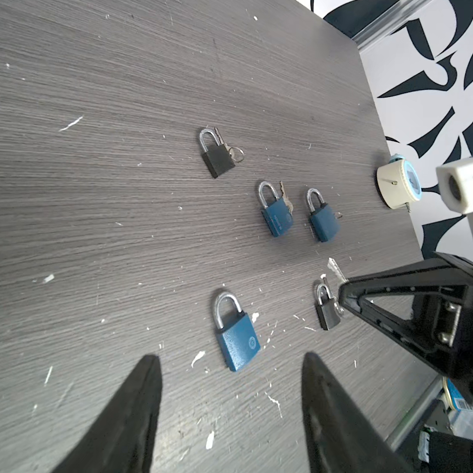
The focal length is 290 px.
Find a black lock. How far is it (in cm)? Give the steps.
Position in the image: (218, 157)
Opposite edges: (206, 128), (230, 168)
Apparent size = √((230 - 206)² + (168 - 128)²) = 47 px
Actual size ≈ 5.3 cm
Depth = focal length × actual size / apparent size = 290 × 5.3 / 47 = 32.7 cm
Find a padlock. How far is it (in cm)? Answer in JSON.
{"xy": [238, 337], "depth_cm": 26.9}
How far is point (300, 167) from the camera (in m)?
0.432
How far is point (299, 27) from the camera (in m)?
0.558
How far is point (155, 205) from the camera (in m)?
0.266
